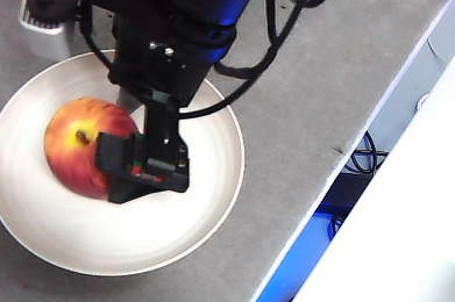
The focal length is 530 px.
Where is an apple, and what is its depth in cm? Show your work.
Position in the image: (76, 145)
Opposite edges: (66, 186), (104, 101)
Size in pixels = sqrt((104 - 66)**2 + (186 - 101)**2) = 93 px
Real size ~ 7.0 cm
Depth = focal length * real size / size in pixels = 530 * 7.0 / 93 = 39.9 cm
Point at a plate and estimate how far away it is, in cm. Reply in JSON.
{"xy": [59, 238], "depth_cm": 40.5}
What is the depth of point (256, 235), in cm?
42.8
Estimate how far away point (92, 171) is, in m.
0.384
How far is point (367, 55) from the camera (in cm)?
50.3
